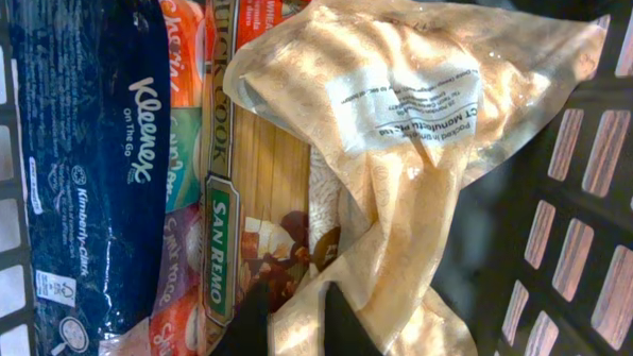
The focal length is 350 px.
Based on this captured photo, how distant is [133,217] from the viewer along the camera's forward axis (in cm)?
15.0

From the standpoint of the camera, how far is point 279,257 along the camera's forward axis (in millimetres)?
167

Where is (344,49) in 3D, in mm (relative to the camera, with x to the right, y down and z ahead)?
(11, -49, 131)

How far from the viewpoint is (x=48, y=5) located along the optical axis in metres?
0.13

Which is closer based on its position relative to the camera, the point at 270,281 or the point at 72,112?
the point at 72,112

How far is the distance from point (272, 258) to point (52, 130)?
0.11 metres

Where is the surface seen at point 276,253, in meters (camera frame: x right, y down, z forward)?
(-0.019, 0.037, 0.167)

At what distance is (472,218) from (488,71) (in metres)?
0.07

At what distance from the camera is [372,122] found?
0.439 ft

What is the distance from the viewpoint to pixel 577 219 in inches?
4.66

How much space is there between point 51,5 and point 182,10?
0.05m

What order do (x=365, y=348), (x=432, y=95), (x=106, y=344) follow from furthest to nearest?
1. (x=106, y=344)
2. (x=432, y=95)
3. (x=365, y=348)

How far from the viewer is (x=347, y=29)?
0.14 metres

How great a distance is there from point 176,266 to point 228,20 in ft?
0.41

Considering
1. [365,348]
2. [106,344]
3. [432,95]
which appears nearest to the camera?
[365,348]

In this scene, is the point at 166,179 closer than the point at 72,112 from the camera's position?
No

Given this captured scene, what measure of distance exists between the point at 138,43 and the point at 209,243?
99mm

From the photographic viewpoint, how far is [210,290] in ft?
0.60

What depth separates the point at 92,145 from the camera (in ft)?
0.45

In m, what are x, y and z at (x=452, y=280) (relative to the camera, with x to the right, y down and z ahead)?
(0.069, 0.052, 0.177)

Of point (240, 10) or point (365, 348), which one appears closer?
point (365, 348)

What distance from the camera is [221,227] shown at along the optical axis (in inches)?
6.76

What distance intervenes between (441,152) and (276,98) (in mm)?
67
